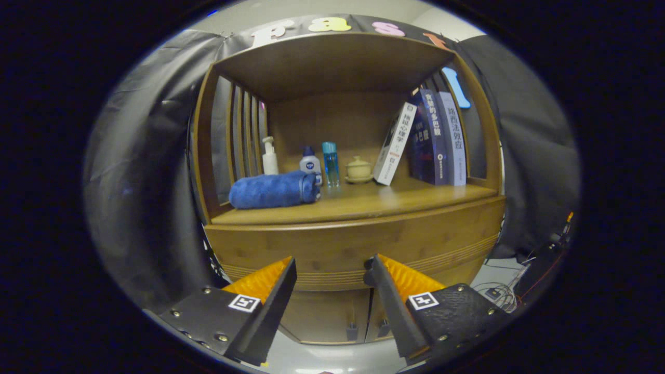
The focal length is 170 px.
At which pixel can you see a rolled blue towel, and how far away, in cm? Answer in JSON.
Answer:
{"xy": [274, 190], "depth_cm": 28.1}

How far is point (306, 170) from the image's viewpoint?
0.49m

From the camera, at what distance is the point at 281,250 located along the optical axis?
0.23 metres

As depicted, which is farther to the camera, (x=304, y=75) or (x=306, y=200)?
(x=304, y=75)

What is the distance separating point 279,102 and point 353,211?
551mm

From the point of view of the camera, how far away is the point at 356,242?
0.728 ft

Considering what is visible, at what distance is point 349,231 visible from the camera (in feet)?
0.72

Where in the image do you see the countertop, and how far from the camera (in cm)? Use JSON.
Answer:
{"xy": [395, 200], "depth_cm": 26.5}

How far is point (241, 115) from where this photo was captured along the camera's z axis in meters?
0.34

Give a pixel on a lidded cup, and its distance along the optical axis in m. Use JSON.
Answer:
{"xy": [358, 169], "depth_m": 0.460}

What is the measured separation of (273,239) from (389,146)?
0.35 m

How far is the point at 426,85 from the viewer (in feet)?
1.23

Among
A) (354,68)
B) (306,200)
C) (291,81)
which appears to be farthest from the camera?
(291,81)

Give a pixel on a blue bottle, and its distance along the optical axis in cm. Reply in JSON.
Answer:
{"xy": [330, 163], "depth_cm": 48.0}

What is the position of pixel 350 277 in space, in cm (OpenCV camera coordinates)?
(2.1, 14.6, 23.2)

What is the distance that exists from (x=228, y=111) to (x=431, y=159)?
1.620 ft

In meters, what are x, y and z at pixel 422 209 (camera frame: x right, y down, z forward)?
(0.124, 0.025, 0.223)

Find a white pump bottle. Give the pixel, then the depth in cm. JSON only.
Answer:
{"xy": [269, 157], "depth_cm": 45.8}

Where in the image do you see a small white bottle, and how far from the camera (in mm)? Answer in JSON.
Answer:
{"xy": [310, 163], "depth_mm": 489}

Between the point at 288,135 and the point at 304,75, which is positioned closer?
the point at 304,75

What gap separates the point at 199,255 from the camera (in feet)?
1.58

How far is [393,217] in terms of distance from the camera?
222 mm

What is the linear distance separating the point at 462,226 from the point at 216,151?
81.1 cm
